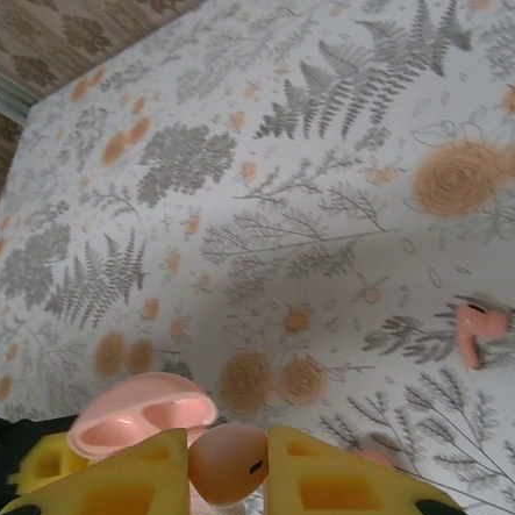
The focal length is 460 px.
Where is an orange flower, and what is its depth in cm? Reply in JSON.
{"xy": [247, 374], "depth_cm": 29.3}
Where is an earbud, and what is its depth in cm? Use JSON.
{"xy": [474, 322], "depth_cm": 20.7}
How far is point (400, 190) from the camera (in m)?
0.27
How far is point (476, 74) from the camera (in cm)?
26.0
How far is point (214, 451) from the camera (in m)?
0.08
